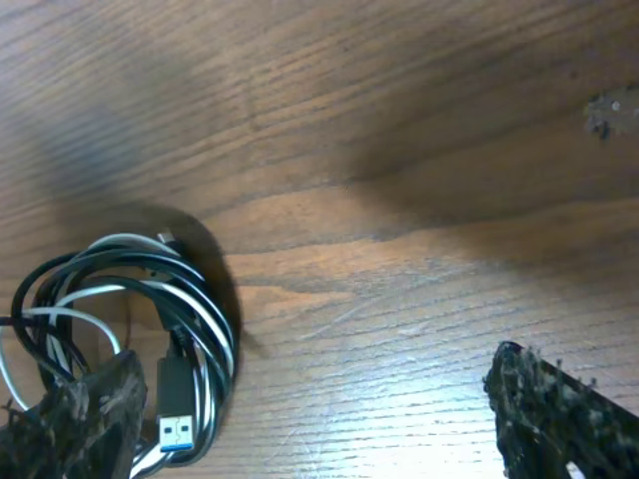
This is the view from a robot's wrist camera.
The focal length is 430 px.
Where along the depth axis is the surface at (x=56, y=359), counting from the camera? Report lengths in cm.
Answer: 21.6
Quick one: depth of the surface at (x=350, y=56)? Report lengths in cm.
Answer: 18.5
Range to the surface at (x=513, y=253)? Report lengths in cm.
Answer: 15.9
For the surface at (x=615, y=272) and the surface at (x=402, y=45), which is farther from the camera?
Answer: surface at (x=402, y=45)
Q: distance between the surface at (x=352, y=383) and the surface at (x=513, y=253)? Report lengths in cm.
Answer: 8.2
I'd like to know the distance between the surface at (x=350, y=56) and the surface at (x=615, y=272). Report lengths in cm.
Answer: 13.0
Say how far the surface at (x=402, y=45) is from the surface at (x=11, y=265). Report lengths in cm.
Answer: 26.3
quick q: the surface at (x=11, y=265) farther from cam than the surface at (x=352, y=383)? True or false?
Answer: true
